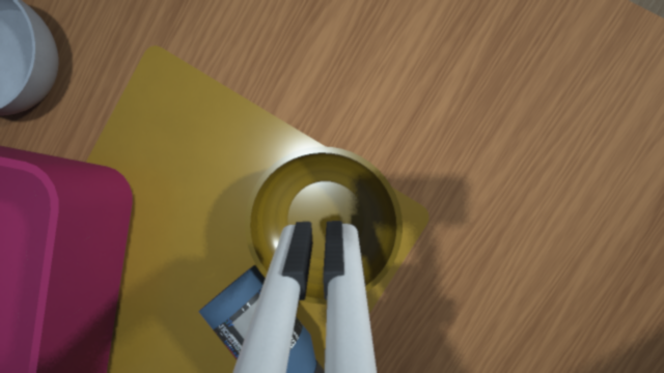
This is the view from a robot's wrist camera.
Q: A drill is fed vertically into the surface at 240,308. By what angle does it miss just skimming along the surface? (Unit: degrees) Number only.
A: 61
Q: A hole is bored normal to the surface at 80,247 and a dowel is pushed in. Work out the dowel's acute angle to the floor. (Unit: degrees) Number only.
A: 0
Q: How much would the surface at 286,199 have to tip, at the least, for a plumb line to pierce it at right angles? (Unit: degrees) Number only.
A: 29
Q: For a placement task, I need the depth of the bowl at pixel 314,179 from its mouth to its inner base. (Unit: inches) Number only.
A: 1
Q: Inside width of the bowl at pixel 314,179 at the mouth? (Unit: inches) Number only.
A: 4
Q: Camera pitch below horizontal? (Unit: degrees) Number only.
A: 86
